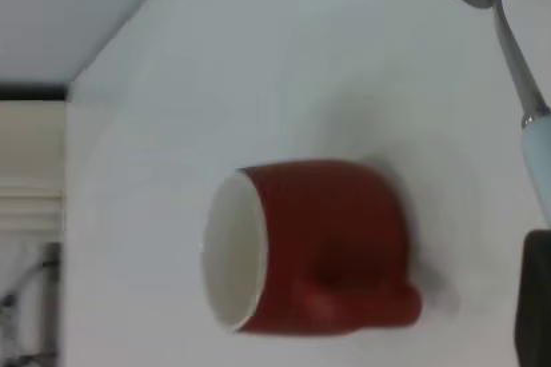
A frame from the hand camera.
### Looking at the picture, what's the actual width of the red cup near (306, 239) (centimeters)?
11.0 cm

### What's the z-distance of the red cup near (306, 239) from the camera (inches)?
15.2 in

